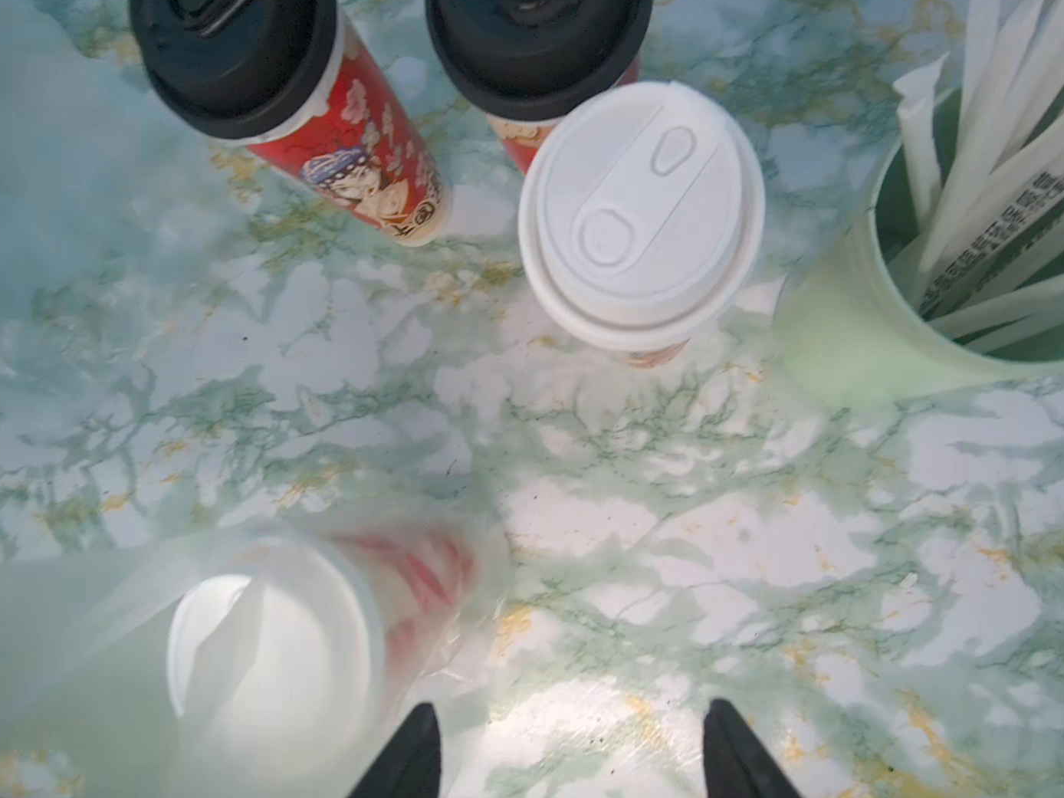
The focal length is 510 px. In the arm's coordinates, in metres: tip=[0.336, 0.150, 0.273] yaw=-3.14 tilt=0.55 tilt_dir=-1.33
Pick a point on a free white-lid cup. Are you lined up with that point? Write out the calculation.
Free white-lid cup: pixel (642, 208)
Going straight down, the gripper lands at: (611, 550)
Error right in the picture: about 0.017 m
Error up in the picture: about 0.131 m
Picture right, in the arm's axes = (cos(yaw), sin(yaw)) = (cos(-3.14), sin(-3.14)) = (-1.000, -0.002)
Picture up, in the arm's axes = (-sin(yaw), cos(yaw)) = (0.002, -1.000)
Move = error right * picture right + error up * picture up = 0.017 * (-1.000, -0.002) + 0.131 * (0.002, -1.000) = (-0.017, -0.131) m
Target = tip + move = (0.336, 0.150) + (-0.017, -0.131) = (0.319, 0.019) m
Distance to move = sqrt((-0.017)^2 + (-0.131)^2) = 0.132 m
Lined up (within 0.02 m)? 0.132 >= 0.02, so no
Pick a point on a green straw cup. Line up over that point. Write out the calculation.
Green straw cup: pixel (862, 351)
Going straight down, the gripper lands at: (611, 550)
Error right in the picture: about 0.117 m
Error up in the picture: about 0.100 m
Picture right, in the arm's axes = (cos(yaw), sin(yaw)) = (cos(-3.14), sin(-3.14)) = (-1.000, -0.002)
Picture up, in the arm's axes = (-sin(yaw), cos(yaw)) = (0.002, -1.000)
Move = error right * picture right + error up * picture up = 0.117 * (-1.000, -0.002) + 0.100 * (0.002, -1.000) = (-0.117, -0.100) m
Target = tip + move = (0.336, 0.150) + (-0.117, -0.100) = (0.219, 0.050) m
Distance to move = sqrt((-0.117)^2 + (-0.100)^2) = 0.154 m
Lined up to begin with (within 0.02 m)? 0.154 >= 0.02, so no
